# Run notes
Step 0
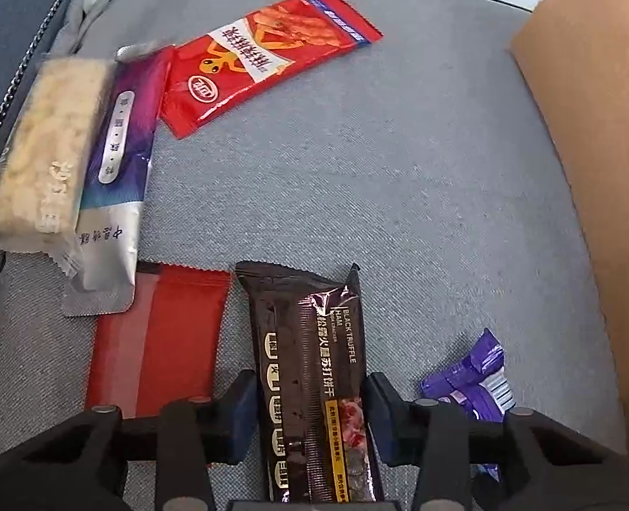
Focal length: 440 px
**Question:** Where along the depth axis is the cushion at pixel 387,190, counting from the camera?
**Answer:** 8.4 inches

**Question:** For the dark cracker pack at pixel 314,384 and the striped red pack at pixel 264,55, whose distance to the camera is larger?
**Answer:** the striped red pack

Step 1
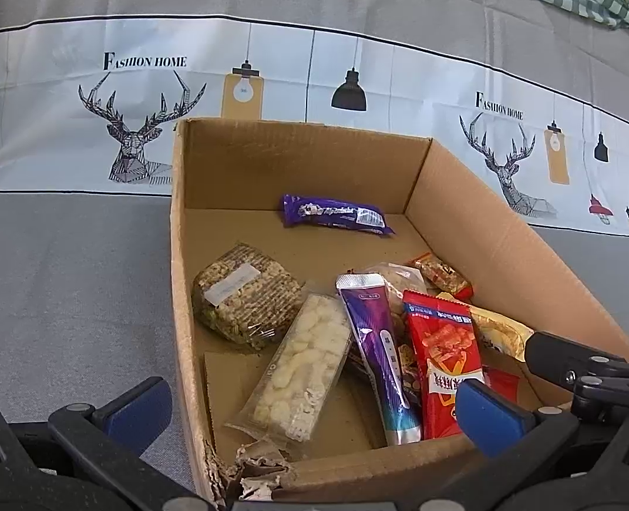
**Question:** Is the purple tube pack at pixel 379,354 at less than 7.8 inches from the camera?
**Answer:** no

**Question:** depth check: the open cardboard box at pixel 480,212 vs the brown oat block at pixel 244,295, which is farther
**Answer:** the open cardboard box

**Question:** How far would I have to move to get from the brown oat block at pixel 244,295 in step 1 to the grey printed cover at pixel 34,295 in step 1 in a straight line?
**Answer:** 7.9 inches

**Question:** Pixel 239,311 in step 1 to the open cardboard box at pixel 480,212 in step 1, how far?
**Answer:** 9.7 inches

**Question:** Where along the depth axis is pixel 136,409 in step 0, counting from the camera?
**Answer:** 6.0 inches

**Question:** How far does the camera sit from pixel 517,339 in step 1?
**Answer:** 12.4 inches

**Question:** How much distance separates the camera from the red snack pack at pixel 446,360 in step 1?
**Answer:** 12.0 inches

